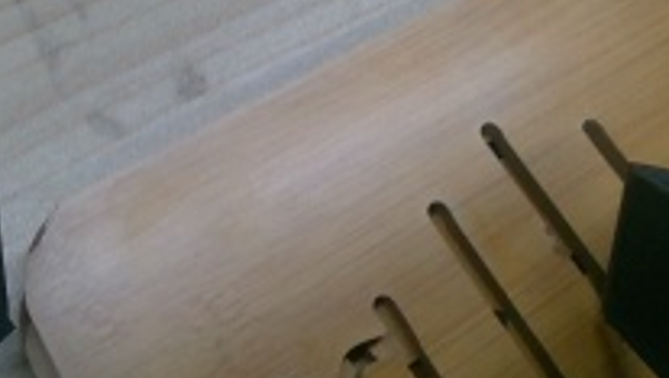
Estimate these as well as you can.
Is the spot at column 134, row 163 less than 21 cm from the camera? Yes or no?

Yes.

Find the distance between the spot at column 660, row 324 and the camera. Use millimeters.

84 mm.

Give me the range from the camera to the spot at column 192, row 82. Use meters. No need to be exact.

0.12 m.

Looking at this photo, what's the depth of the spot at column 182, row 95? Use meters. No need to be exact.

0.12 m.

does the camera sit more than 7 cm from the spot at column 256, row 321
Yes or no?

Yes.

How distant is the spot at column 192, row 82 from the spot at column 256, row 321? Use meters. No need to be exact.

0.04 m.

